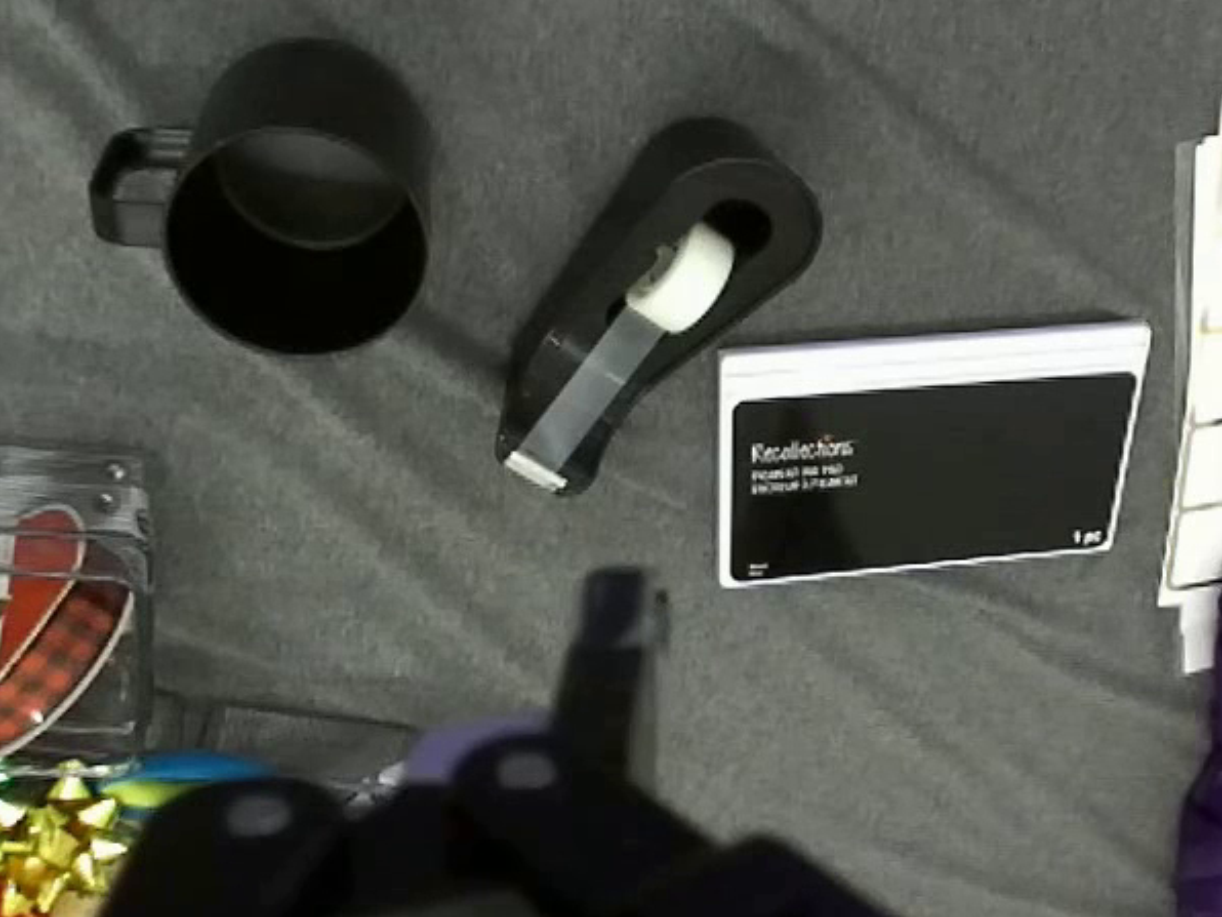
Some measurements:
Is the black mug farther from the left or right edge of the photo? Right
In a mirrored copy of this image, which would be further left, the black mug or the tape dispenser? The tape dispenser
